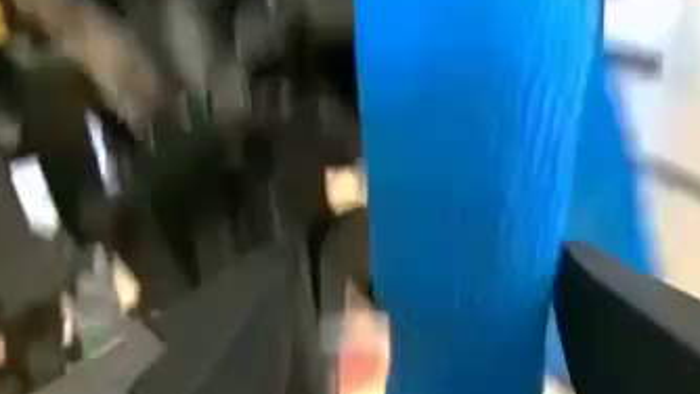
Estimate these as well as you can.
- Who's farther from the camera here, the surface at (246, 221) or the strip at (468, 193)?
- I think the surface at (246, 221).
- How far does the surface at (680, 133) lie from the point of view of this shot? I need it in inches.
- Around 104.3 in.
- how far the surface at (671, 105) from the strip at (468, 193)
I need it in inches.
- That's roughly 122.9 in.
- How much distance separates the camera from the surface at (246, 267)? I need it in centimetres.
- It's roughly 9.5 cm from the lens.
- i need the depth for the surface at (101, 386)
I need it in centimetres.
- Maybe 6.3 cm.
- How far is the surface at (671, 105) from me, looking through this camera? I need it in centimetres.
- Roughly 286.9 cm from the viewpoint.
